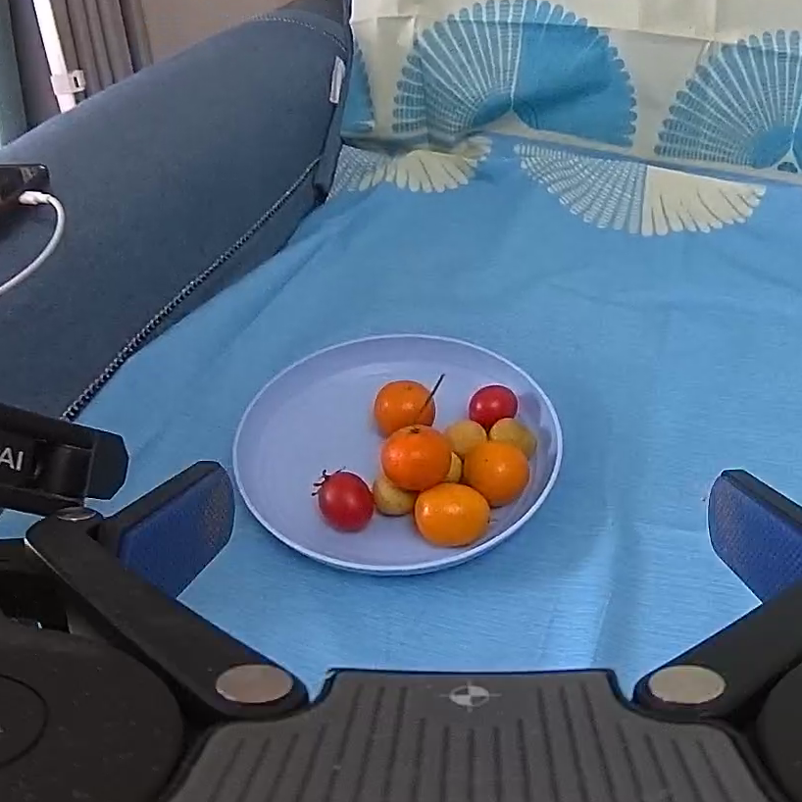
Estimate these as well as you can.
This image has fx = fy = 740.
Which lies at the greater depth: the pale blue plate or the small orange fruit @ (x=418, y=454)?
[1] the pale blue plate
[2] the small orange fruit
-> [1]
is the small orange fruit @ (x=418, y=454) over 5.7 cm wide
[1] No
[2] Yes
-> [1]
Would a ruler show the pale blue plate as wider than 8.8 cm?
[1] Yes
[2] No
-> [1]
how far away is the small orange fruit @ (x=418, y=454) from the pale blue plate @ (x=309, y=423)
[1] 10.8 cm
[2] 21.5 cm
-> [1]
